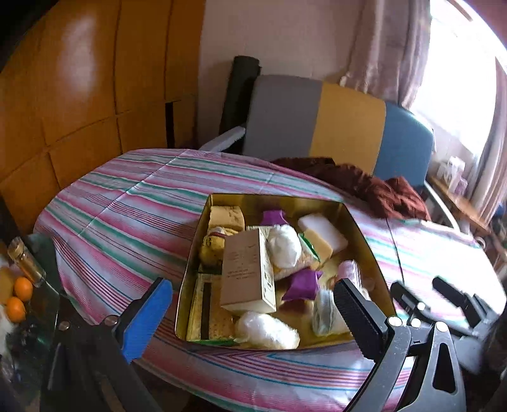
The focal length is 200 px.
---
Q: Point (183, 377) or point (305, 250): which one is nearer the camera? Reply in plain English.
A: Should be point (183, 377).
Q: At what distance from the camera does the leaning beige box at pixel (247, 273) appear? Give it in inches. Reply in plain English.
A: Somewhere near 8.3 inches.
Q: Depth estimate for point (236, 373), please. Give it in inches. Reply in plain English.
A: Maybe 6.9 inches.
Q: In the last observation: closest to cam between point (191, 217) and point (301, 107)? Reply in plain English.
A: Point (191, 217), by the look of it.
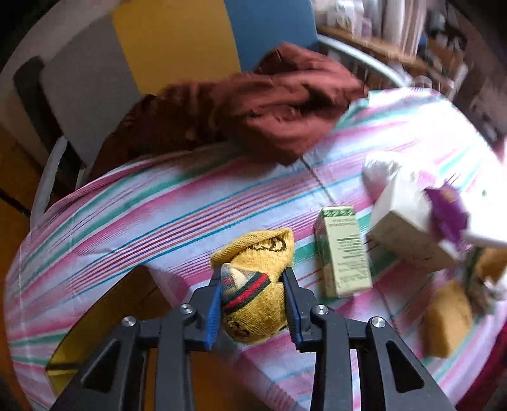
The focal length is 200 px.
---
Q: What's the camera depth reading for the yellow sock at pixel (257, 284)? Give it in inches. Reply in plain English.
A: Its depth is about 4.0 inches.
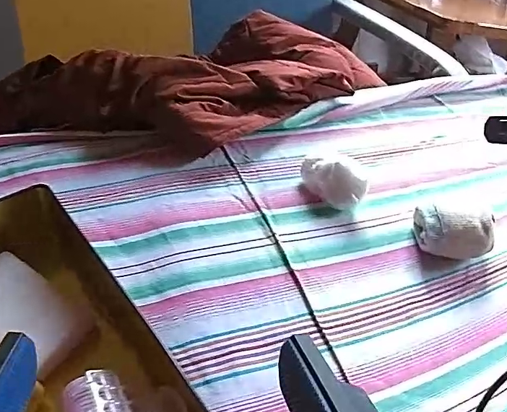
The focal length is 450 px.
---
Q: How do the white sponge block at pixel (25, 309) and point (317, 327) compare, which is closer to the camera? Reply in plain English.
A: Should be the white sponge block at pixel (25, 309).
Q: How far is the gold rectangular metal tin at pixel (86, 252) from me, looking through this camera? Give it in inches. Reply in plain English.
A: The camera is 10.4 inches from the gold rectangular metal tin at pixel (86, 252).
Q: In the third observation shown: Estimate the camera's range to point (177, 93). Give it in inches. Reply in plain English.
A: Around 16.6 inches.
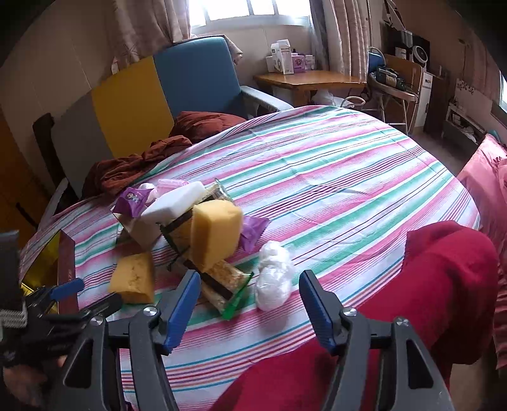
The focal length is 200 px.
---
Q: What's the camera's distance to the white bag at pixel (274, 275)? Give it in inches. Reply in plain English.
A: 7.4 inches or so.
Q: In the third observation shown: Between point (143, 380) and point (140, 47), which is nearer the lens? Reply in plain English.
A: Pretty sure it's point (143, 380).
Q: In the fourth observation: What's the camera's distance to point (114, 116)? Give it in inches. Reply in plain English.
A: It's 27.7 inches away.
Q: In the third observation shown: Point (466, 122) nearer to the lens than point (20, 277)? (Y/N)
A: N
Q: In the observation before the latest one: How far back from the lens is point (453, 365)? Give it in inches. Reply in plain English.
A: Close to 10.8 inches.
